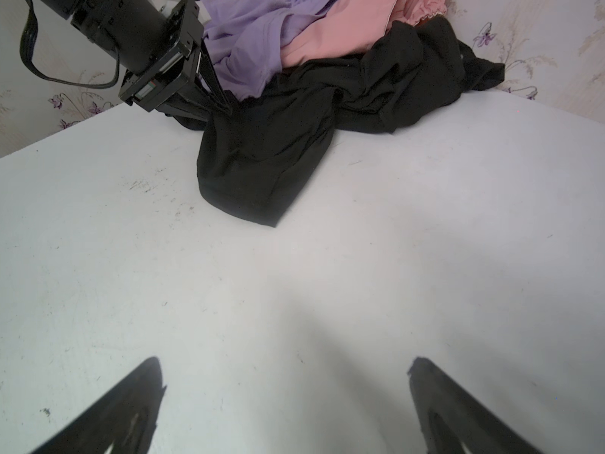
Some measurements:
Going by depth from the camera, is the point at (69, 418) the nearer one relative to the cloth at (270, 157)? (Y/N) Y.
In three-dimensional space, how far apart are the point at (110, 278) and the cloth at (270, 157)? Approx. 19.1 centimeters.
How much depth separates the point at (318, 394) from the point at (37, 98)? Approx. 20.8 centimeters.
Tell me the distance from the viewpoint to the point at (509, 191). Approx. 25.5 centimeters.
distance from the point at (318, 394) to the point at (37, 98)? Approx. 56.5 centimeters.
How far does the point at (101, 183) lie from the point of view of this shot? Approx. 29.3 centimeters.
please estimate depth for the point at (65, 132) Approx. 36.5 centimeters.
Depth reading at the point at (110, 278)? Approx. 21.9 centimeters.
